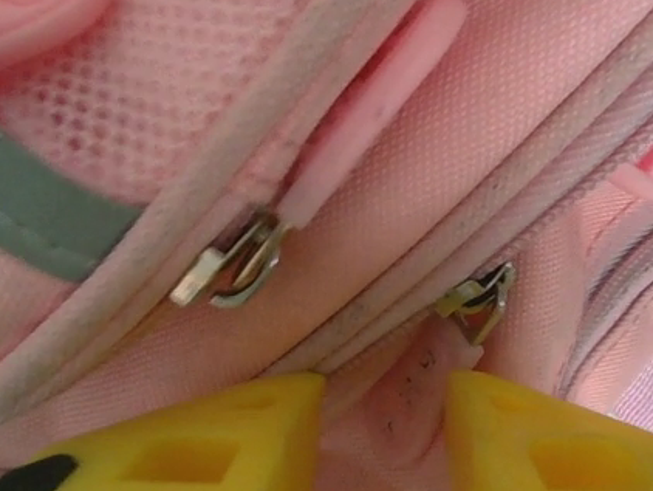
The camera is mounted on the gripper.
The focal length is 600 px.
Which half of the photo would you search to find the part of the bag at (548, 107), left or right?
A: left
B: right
B
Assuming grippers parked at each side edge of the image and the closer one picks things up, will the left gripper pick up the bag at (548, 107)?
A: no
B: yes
A
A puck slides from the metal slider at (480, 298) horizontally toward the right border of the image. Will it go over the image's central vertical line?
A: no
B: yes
A
